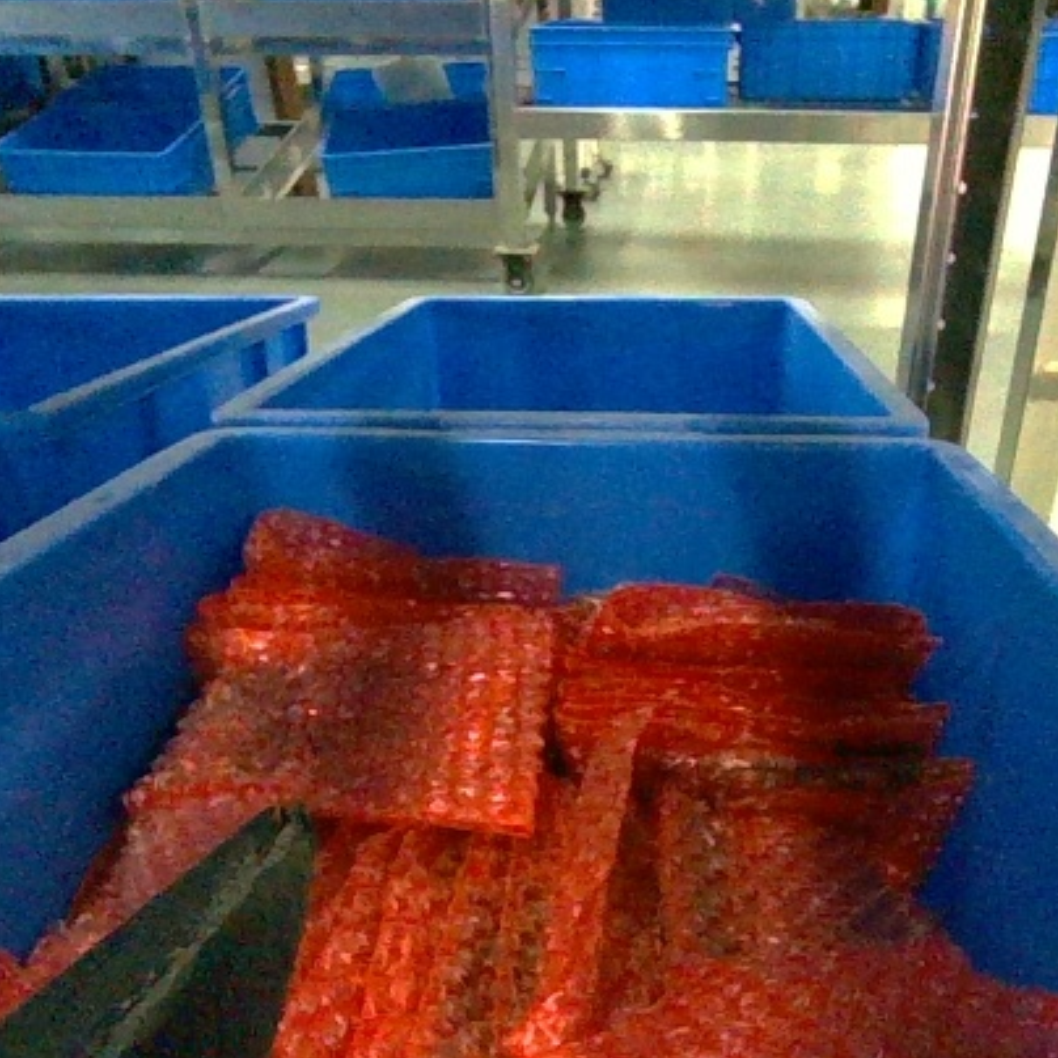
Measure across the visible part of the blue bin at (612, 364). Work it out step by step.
Real size ≈ 34.6 cm
Endpoints: (311, 360), (876, 368)
Apparent size = √((876 - 311)² + (368 - 360)²) = 565 px
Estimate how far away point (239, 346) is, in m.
0.76
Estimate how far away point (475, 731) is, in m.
0.36
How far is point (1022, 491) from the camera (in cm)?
77.1
